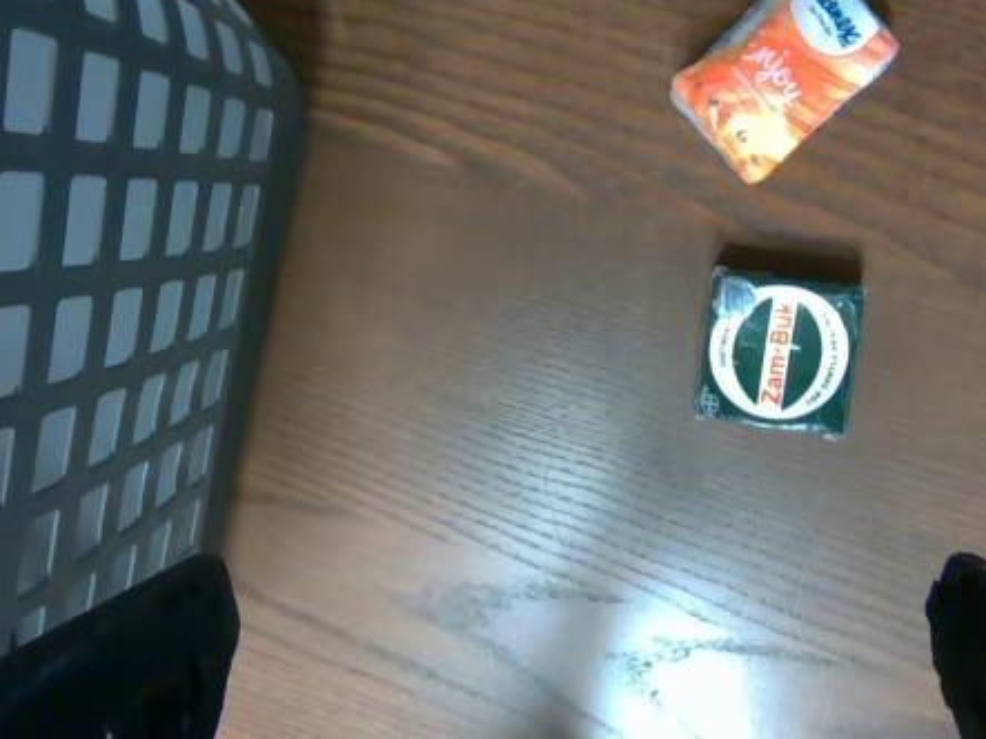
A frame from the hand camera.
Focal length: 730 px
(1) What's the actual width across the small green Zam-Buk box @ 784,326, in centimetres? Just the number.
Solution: 6.0
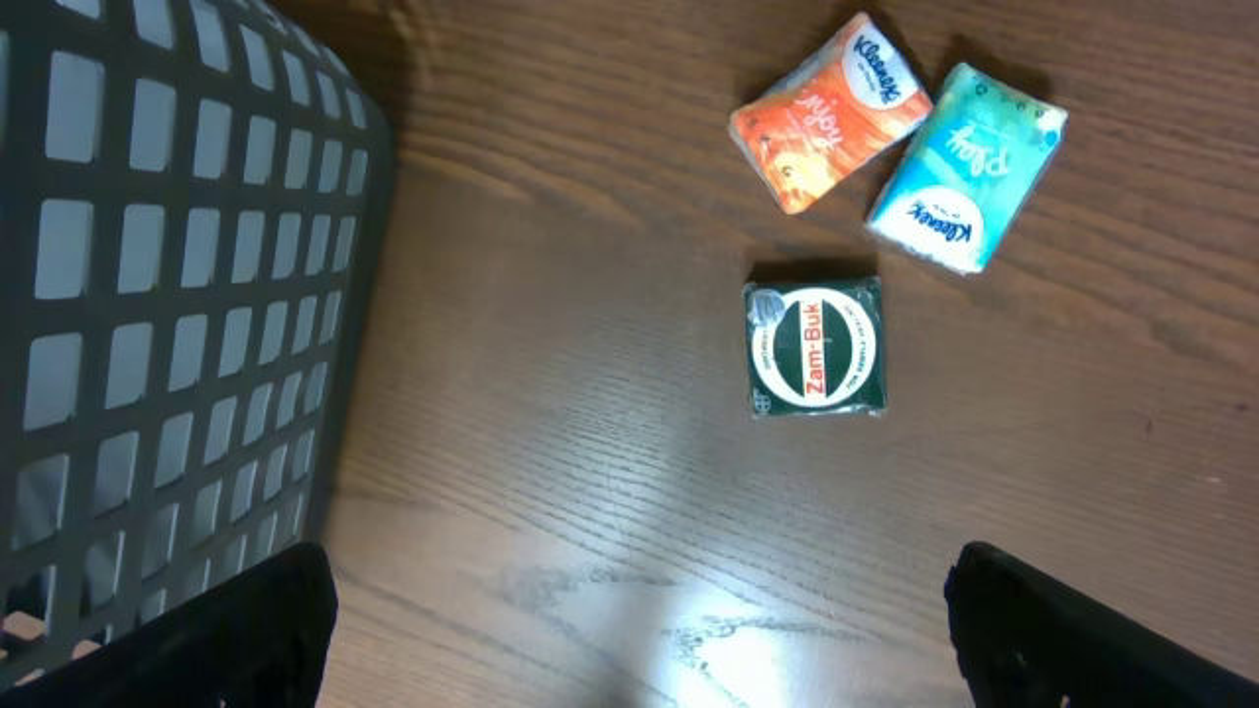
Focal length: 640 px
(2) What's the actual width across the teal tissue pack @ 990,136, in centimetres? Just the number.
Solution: 5.2
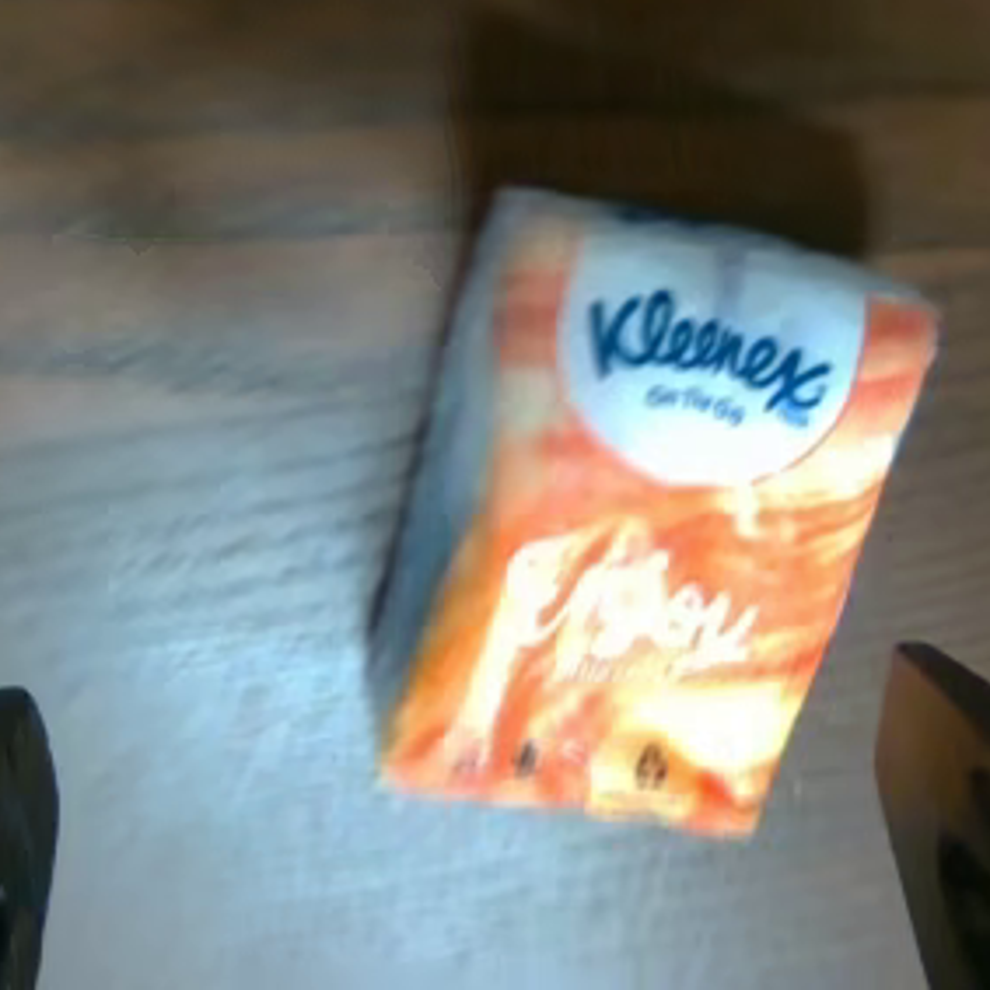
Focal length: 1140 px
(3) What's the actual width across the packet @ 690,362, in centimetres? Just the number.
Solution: 5.3
